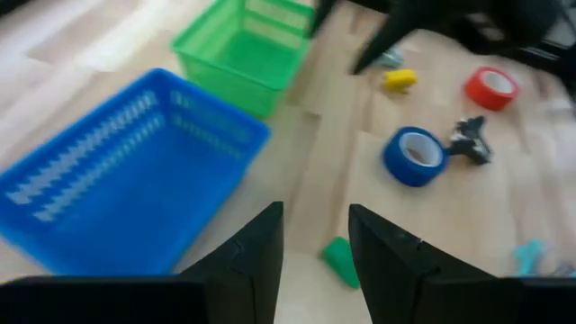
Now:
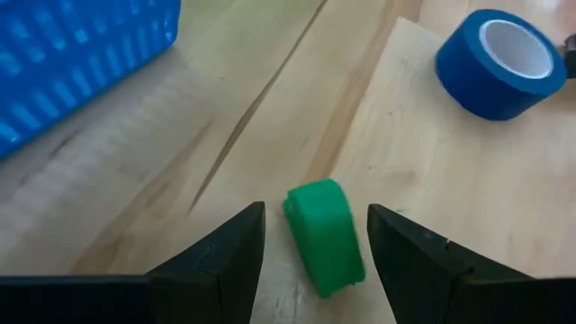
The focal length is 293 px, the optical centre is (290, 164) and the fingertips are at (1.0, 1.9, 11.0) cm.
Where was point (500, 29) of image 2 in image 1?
[411, 138]
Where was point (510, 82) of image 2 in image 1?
[417, 171]
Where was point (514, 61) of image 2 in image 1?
[420, 157]
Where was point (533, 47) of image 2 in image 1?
[429, 147]
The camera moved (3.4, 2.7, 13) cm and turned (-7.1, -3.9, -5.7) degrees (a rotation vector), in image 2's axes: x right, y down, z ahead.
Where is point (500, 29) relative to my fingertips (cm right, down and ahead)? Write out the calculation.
Same point in image 1: (411, 138)
Lens distortion: small
With the camera's turn undone = (411, 138) rotated by (7.1, 3.9, 5.7) degrees = (441, 113)
Parallax in y = 113 - 29 = 84 px
Pixels from centre = 113 - 164 = -51 px
Depth = (focal length × move down - pixels from centre × move ahead) / parallax = (293 × 2.7 - (-51) × 13) / 84 = (791.1 - (-663)) / 84 = 1454.1 / 84 = 17.3 cm
Right of the camera ≈ 12.6 cm
Down from the camera ≈ -8.1 cm
Offset = (right, down, depth) - fingertips = (12.6, -8.1, 17.3) - (1.0, 1.9, 11.0) = (11.6, -10.0, 6.3) cm
Would closing now pinch that exact spot? no
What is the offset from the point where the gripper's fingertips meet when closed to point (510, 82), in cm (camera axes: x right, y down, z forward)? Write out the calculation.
Same point in image 1: (417, 171)
Lens distortion: small
With the camera's turn undone = (417, 171) rotated by (7.1, 3.9, 5.7) degrees = (442, 148)
Parallax in x = 442 - 510 = -68 px
Pixels from centre = 442 - 290 = 152 px
Depth = (focal length × move right - pixels from centre × move ahead) / parallax = (293 × 3.4 - 152 × 13) / (-68) = (996.2 - 1976) / (-68) = -979.8 / (-68) = 14.4 cm
Right of the camera ≈ 11.0 cm
Down from the camera ≈ -4.2 cm
Offset = (right, down, depth) - fingertips = (11.0, -4.2, 14.4) - (1.0, 1.9, 11.0) = (10.0, -6.1, 3.4) cm
Would closing now pinch that exact spot? no
